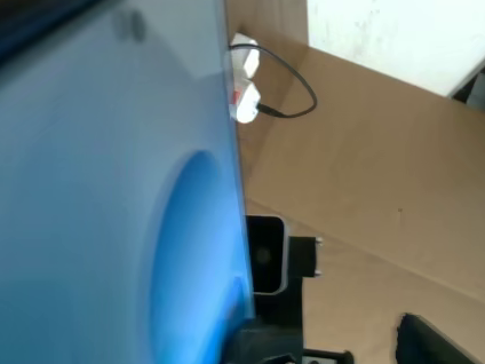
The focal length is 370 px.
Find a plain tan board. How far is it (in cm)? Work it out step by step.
Location: (456, 194)
Edges: (398, 265), (464, 106)
Span in the image = sqrt((464 - 398)**2 + (265 - 106)**2) = 172 px
True span ~ 39.6 cm
Distance from the camera = focal length * true span / span in the image = 370 * 39.6 / 172 = 85.2 cm
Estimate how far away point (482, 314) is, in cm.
82.6
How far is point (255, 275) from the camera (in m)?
0.193
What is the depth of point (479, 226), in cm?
83.7
